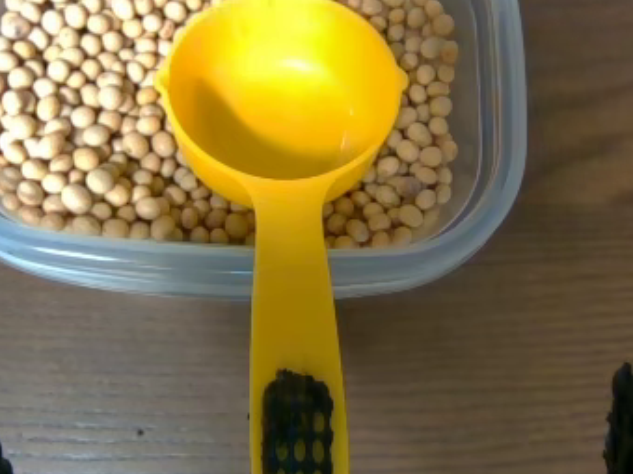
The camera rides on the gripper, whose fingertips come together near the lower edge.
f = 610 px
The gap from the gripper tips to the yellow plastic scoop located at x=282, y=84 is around 12.5 centimeters.
